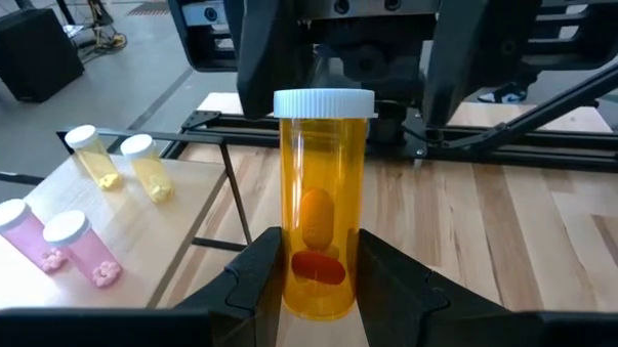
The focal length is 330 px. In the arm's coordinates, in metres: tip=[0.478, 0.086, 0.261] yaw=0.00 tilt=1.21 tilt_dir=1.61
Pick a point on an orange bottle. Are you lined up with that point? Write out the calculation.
Orange bottle: at (320, 205)
Going straight down, the gripper lands at: (323, 244)
Error right in the image: about 0.000 m
Error up in the image: about -0.005 m (as if seen from straight overhead; perspective puts the point's pixel above the landing spot)
Image right, in the arm's axes = (cos(yaw), sin(yaw)) = (cos(0.00), sin(0.00)) = (1.000, 0.000)
Image up, in the arm's axes = (-sin(yaw), cos(yaw)) = (0.000, 1.000)
Move = error right * image right + error up * image up = 0.000 * (1.000, 0.000) + (-0.005) * (0.000, 1.000) = (0.000, -0.005) m
New position = tip + move = (0.478, 0.086) + (0.000, -0.005) = (0.478, 0.081) m
Distance to move = sqrt(0.000^2 + (-0.005)^2) = 0.005 m
Lined up (within 0.02 m)? 0.005 < 0.02, so yes
